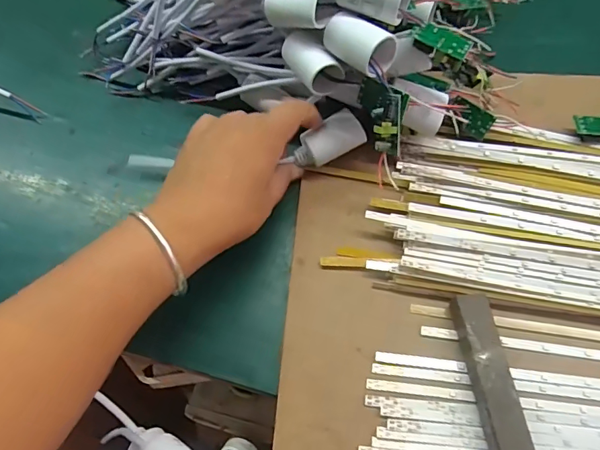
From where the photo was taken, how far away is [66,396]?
0.238 m

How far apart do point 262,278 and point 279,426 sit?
0.096 metres

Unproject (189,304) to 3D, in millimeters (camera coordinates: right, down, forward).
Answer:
(-76, 55, 312)

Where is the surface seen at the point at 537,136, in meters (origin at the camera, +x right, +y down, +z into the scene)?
(0.186, -0.070, 0.352)

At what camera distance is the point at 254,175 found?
11.37 inches

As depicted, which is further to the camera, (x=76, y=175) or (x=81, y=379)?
(x=76, y=175)

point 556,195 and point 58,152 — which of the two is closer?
point 556,195

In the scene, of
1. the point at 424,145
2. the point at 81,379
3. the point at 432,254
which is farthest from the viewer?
the point at 424,145

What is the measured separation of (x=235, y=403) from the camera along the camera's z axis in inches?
13.73

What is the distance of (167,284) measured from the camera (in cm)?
26.3

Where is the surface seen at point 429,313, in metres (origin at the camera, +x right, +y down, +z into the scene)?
(0.085, 0.058, 0.296)

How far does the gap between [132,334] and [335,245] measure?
145 mm

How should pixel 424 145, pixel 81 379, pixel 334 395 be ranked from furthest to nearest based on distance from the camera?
pixel 424 145
pixel 334 395
pixel 81 379

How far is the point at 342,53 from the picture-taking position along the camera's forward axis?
0.968 ft

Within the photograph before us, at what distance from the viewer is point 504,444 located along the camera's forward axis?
0.801 ft

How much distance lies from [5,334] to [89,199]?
150 mm

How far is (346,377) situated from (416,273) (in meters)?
0.081

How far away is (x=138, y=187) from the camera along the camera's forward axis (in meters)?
0.358

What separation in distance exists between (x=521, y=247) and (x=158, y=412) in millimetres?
293

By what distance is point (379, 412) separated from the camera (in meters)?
0.269

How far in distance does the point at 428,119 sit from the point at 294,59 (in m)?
0.103

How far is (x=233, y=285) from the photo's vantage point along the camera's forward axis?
1.041 feet
